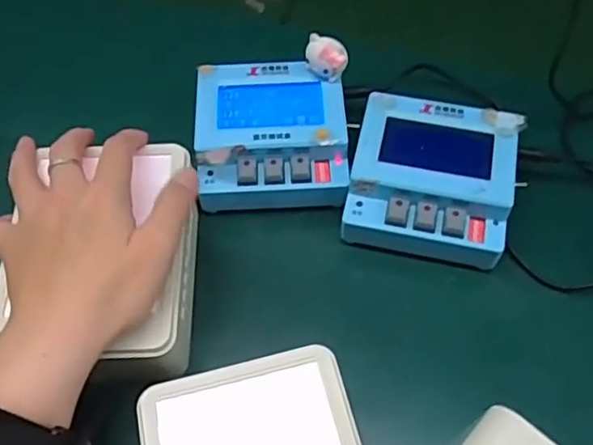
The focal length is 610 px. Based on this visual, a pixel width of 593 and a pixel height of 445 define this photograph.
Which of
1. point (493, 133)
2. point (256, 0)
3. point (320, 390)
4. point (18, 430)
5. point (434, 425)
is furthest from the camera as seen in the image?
point (256, 0)

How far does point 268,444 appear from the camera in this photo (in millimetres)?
302

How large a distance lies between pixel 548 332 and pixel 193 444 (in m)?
0.223

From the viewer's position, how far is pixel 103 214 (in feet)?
1.067

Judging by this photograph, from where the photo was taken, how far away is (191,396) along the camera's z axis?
1.024 ft

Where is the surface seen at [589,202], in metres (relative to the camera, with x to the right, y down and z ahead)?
(0.199, -0.013, 0.416)

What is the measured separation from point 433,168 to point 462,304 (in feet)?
0.290

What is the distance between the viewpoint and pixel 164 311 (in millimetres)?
332

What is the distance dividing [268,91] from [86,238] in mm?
175

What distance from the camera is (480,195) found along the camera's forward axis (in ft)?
1.229

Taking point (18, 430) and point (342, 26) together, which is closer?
point (18, 430)

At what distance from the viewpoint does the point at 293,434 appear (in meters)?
0.304

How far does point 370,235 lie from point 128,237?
0.160 metres

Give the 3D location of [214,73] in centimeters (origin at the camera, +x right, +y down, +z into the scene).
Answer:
(-5.8, -10.6, 43.4)

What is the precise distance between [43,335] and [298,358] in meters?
0.125

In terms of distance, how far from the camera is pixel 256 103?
423mm

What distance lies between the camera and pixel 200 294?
395 mm

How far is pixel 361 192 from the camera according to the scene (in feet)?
1.295

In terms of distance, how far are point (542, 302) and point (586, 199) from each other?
0.280 feet

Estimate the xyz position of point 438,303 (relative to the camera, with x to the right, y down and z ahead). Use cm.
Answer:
(9.0, 5.2, 39.0)

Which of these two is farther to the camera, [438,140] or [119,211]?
[438,140]

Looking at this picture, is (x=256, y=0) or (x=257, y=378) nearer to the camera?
(x=257, y=378)

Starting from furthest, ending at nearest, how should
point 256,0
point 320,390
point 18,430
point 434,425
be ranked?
1. point 256,0
2. point 434,425
3. point 320,390
4. point 18,430
